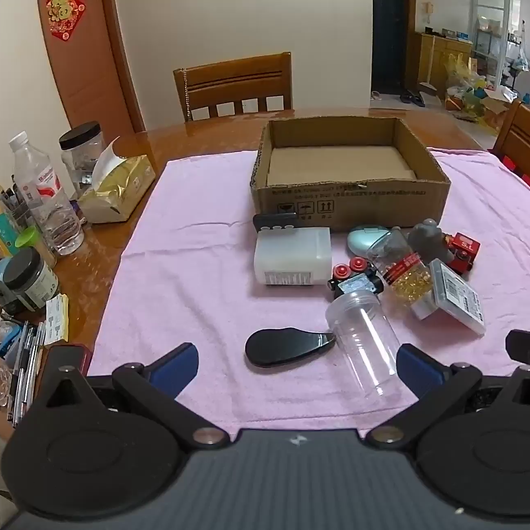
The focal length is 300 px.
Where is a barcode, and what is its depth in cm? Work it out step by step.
Pixel: (272, 278)
Opposite edges: (265, 278), (311, 278)
Apparent size = 311 - 265 = 46 px
True size ≈ 4.9 cm
Depth = focal length × true size / apparent size = 300 × 4.9 / 46 = 32.0 cm
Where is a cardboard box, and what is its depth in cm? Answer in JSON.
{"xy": [343, 172], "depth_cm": 47.0}
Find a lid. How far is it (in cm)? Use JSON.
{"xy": [87, 131], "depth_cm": 41.5}
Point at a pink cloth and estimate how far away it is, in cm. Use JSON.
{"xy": [184, 282], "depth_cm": 35.3}
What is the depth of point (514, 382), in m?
0.070
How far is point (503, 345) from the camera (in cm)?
27.1
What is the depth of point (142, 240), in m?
0.408
